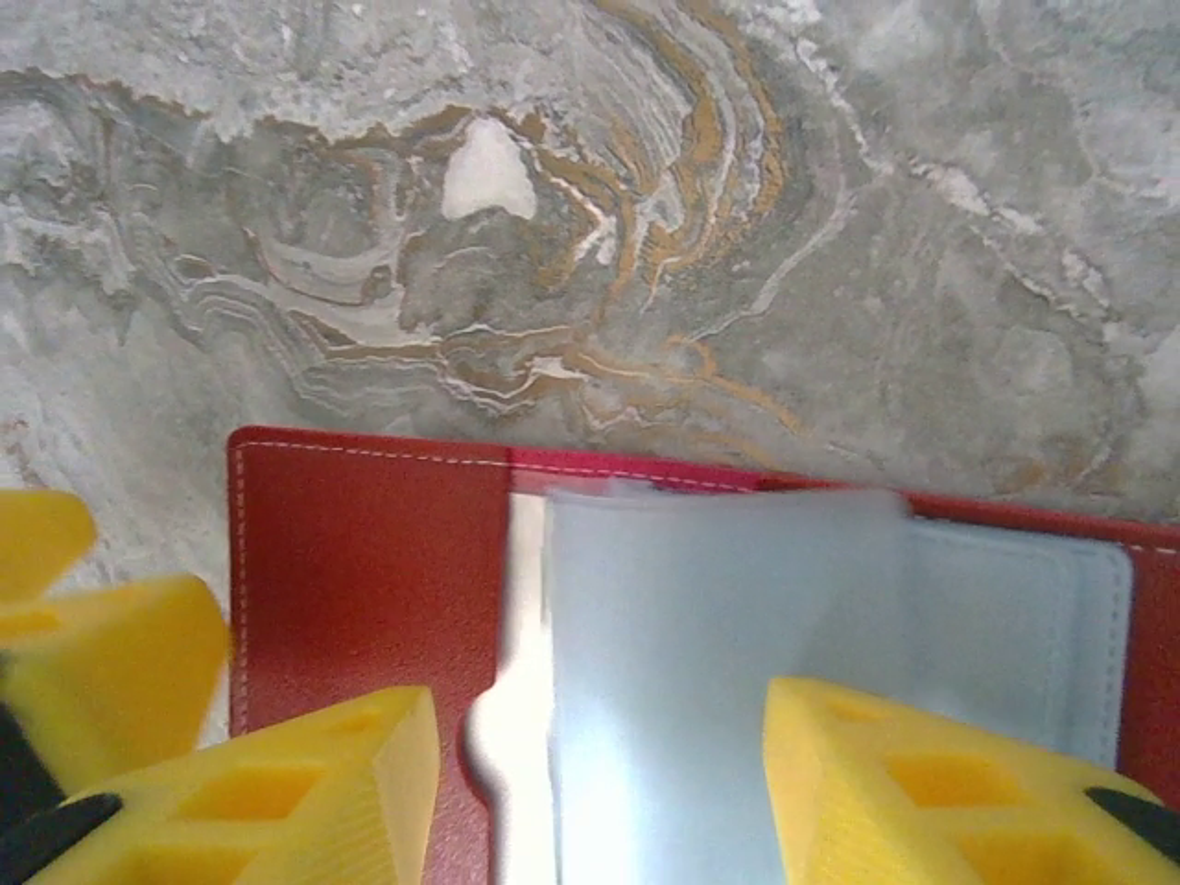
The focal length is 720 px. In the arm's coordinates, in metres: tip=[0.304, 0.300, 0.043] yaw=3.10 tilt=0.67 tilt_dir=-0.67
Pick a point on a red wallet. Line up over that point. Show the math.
Red wallet: at (365, 539)
Where the gripper would land: (647, 682)
Gap right in the image ~ -0.055 m
Gap up in the image ~ 0.017 m
Image right, in the arm's axes = (cos(yaw), sin(yaw)) = (cos(3.10), sin(3.10)) = (-0.999, 0.042)
Image up, in the arm's axes = (-sin(yaw), cos(yaw)) = (-0.042, -0.999)
Move = gap right * image right + gap up * image up = -0.055 * (-0.999, 0.042) + 0.017 * (-0.042, -0.999) = (0.054, -0.019) m
New position = tip + move = (0.304, 0.300) + (0.054, -0.019) = (0.358, 0.281) m
Length of the move = sqrt(0.054**2 + (-0.019)**2) = 0.057 m
Lined up already (within 0.02 m)? 0.057 >= 0.02, so no
